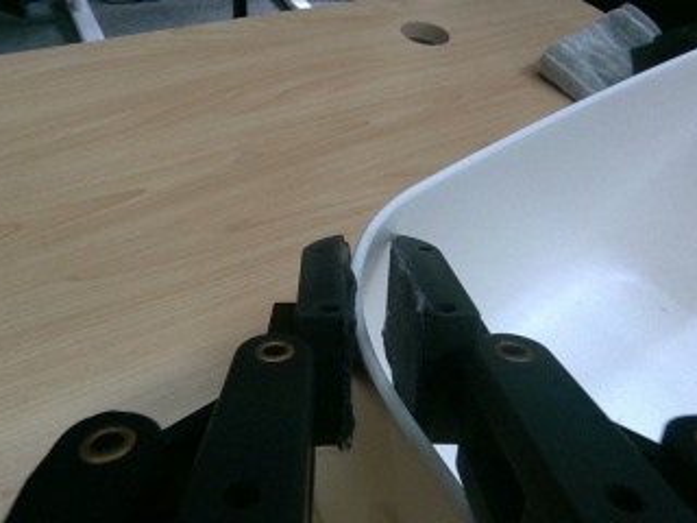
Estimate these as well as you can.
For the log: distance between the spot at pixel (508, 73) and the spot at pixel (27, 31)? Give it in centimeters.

166.8 centimeters

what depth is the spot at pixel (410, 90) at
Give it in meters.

0.407 meters

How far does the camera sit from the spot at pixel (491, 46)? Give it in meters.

0.478 meters

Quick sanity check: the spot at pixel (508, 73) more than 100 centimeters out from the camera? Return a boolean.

false

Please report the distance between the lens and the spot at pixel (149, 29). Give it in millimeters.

1566 millimeters

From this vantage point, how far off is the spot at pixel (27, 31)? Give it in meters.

1.462 meters

